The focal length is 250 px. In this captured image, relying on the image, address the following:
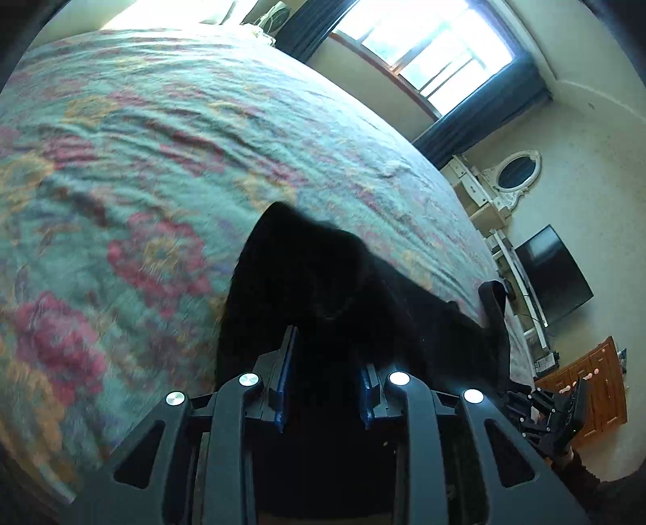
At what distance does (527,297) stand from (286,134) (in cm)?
216.0

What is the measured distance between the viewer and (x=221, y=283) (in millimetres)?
163

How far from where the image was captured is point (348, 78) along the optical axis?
2.361 meters

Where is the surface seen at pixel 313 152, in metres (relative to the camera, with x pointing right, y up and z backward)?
(-0.016, 0.199, -0.387)

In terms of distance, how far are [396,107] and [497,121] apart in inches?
59.59

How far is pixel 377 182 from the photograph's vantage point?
50.2 cm

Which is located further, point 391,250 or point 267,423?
point 391,250

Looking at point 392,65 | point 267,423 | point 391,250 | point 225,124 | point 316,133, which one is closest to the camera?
point 267,423

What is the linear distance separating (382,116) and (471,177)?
1384 mm

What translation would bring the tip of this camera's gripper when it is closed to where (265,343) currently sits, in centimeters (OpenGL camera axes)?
(-3.5, -1.0, -1.3)

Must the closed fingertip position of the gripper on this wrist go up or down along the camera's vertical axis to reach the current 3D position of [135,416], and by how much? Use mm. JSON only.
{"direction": "down", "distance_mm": 42}

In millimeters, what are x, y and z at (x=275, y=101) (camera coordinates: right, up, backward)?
(-102, 361, -433)

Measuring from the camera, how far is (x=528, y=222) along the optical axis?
79.28 inches

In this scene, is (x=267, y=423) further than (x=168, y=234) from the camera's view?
No

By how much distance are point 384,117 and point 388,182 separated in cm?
289.2

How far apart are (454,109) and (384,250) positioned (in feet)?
11.026

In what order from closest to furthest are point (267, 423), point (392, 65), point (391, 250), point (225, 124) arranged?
point (267, 423) < point (225, 124) < point (391, 250) < point (392, 65)

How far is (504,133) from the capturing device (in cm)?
248.4

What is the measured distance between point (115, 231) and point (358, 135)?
0.695 m

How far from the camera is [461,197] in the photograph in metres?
2.576

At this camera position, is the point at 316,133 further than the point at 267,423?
Yes

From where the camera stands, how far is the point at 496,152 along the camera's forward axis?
2631mm

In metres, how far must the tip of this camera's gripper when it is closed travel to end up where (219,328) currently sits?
0.066

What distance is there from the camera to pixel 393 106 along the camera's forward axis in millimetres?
2603

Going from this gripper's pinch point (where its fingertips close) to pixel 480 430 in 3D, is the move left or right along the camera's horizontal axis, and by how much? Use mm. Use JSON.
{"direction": "right", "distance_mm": 45}

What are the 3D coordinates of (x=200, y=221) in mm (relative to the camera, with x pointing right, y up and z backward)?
(-98, 39, -179)

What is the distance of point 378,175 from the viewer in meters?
0.540
